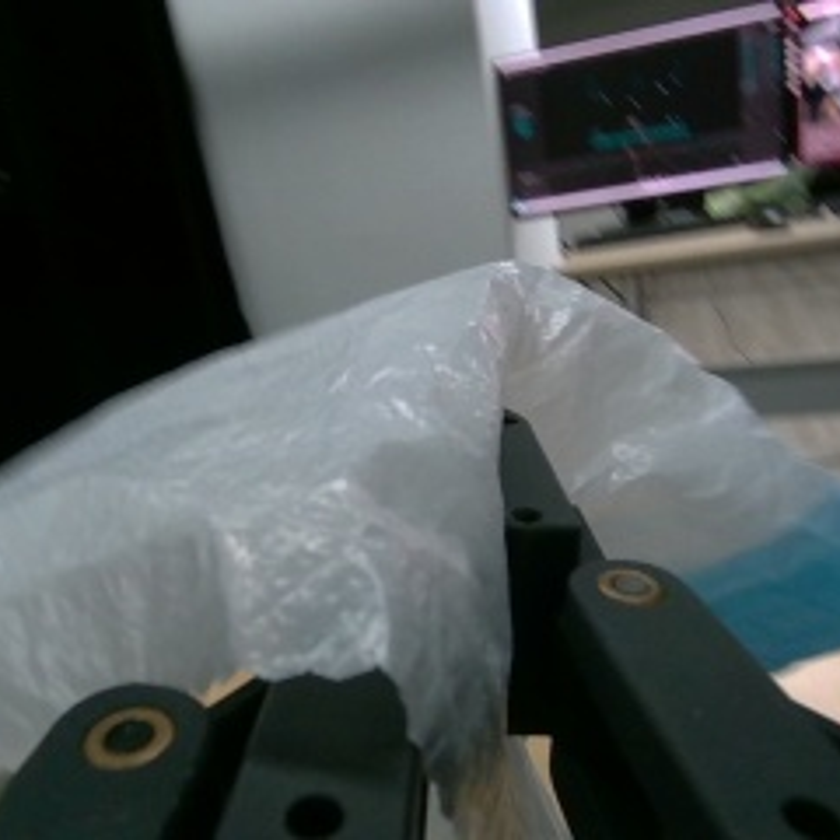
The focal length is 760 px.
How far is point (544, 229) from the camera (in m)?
2.110
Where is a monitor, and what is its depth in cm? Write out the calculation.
Location: (642, 110)
Edges: (503, 142), (781, 87)
Apparent span = √((781 − 503)² + (142 − 87)²) = 283 px
Real span ≈ 59.2 cm
Depth = focal length × real span / apparent span = 760 × 59.2 / 283 = 159.0 cm
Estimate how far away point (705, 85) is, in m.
1.632
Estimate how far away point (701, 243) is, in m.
1.462
